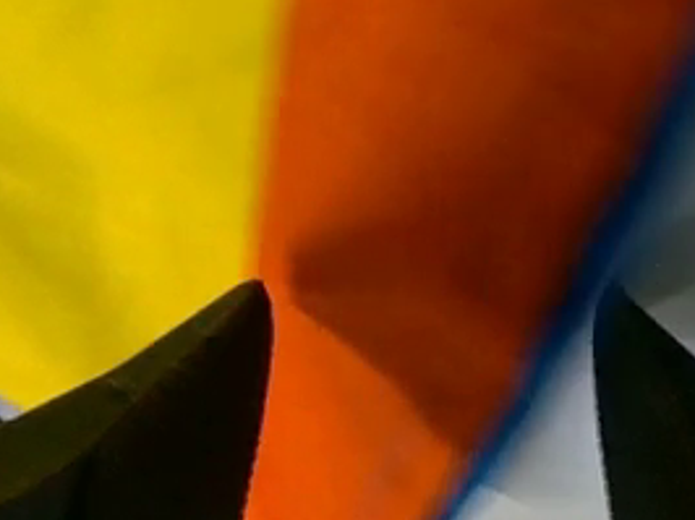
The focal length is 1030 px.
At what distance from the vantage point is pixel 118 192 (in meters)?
0.170

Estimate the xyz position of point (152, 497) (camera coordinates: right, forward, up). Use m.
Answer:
(-0.017, 0.096, -0.021)

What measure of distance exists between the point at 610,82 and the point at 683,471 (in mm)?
44

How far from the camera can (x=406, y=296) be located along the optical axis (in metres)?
0.151

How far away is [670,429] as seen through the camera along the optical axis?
91 mm

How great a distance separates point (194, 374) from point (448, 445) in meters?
0.071

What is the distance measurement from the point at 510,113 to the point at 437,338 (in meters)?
0.047

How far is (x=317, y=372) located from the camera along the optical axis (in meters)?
0.174

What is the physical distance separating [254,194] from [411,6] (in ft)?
0.158

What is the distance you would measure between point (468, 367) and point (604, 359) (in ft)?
0.117

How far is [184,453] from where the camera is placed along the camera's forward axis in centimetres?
10.6

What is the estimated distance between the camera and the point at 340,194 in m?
0.143

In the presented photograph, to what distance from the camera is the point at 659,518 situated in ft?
0.292

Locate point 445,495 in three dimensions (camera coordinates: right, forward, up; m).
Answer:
(0.018, 0.184, -0.041)

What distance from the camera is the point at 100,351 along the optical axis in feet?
0.672

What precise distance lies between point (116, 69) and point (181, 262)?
0.039m

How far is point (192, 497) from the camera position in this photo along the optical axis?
4.29 inches

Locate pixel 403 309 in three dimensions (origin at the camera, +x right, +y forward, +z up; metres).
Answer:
(0.009, 0.153, -0.007)
